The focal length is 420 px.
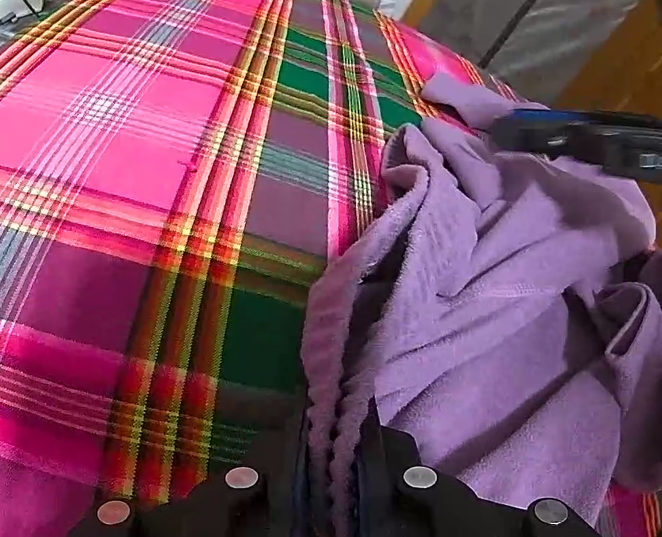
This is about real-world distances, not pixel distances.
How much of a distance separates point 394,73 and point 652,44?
1.513 meters

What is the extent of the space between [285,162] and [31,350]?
0.147 meters

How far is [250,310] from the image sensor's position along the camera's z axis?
0.147m

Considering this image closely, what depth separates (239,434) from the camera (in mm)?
119

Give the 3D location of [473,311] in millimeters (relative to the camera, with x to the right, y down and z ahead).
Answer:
(60, 18, 168)

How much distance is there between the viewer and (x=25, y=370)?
99 millimetres

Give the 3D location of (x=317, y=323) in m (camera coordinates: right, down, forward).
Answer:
(-0.004, 0.018, 0.137)

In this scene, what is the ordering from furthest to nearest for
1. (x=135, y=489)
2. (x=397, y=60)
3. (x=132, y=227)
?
(x=397, y=60) → (x=132, y=227) → (x=135, y=489)

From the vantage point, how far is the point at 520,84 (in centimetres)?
159.7

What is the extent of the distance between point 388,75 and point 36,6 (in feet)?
1.716

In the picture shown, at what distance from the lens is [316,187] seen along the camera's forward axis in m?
0.205

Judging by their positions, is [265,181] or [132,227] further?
[265,181]

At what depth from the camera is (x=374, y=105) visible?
0.292 metres

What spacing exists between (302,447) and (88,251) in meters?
0.103

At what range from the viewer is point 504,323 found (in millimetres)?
171

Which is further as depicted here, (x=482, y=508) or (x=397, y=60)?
(x=397, y=60)

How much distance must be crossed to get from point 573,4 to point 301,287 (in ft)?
6.091

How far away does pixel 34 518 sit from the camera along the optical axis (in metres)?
0.076

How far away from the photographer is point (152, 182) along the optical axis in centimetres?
16.2

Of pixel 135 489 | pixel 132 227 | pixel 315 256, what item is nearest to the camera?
pixel 135 489

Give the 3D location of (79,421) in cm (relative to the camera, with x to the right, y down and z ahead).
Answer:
(-7.3, 4.3, 9.9)

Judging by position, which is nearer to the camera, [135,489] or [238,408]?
[135,489]

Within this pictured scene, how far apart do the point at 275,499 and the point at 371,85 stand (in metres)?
0.310
